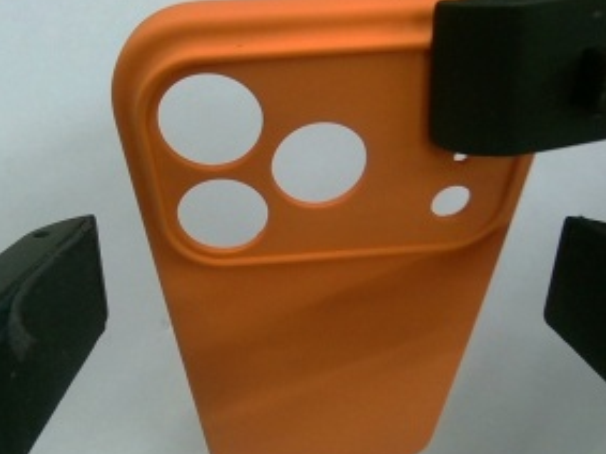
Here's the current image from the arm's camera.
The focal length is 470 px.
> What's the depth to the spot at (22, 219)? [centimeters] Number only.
21.7
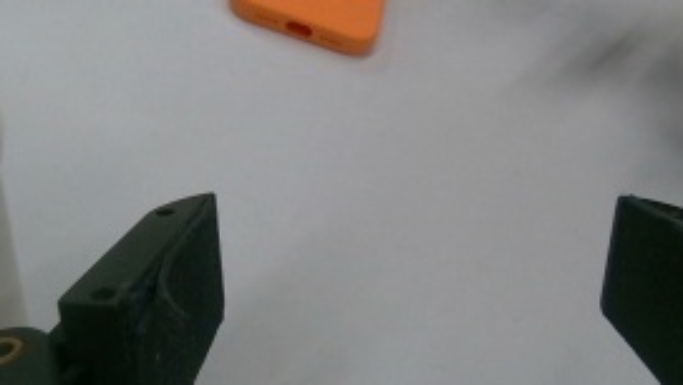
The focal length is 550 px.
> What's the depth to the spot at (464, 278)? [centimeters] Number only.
21.1
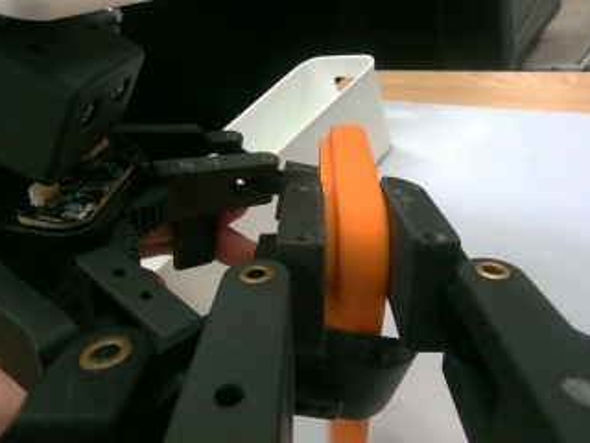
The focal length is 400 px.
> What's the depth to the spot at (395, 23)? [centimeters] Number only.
133.5
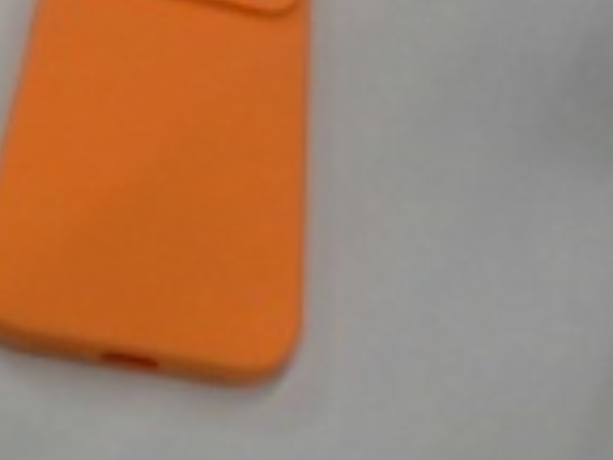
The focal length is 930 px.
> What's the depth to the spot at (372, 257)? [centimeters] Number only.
24.5
